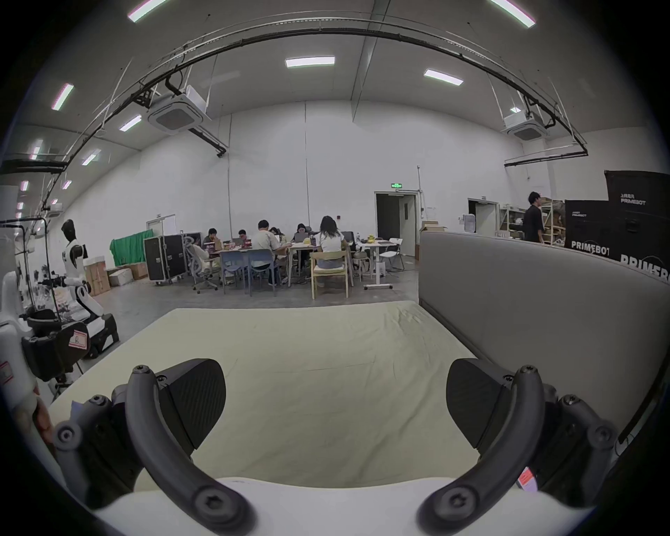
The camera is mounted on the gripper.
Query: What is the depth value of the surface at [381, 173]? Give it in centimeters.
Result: 567.5 cm
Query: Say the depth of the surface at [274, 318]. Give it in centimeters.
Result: 123.5 cm
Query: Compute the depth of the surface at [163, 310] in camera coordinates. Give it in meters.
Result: 2.424 m
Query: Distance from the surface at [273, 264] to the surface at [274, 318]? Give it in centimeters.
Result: 208.1 cm
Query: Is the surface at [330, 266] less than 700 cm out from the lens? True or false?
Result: true
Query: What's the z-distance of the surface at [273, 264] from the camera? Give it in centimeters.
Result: 318.4 cm
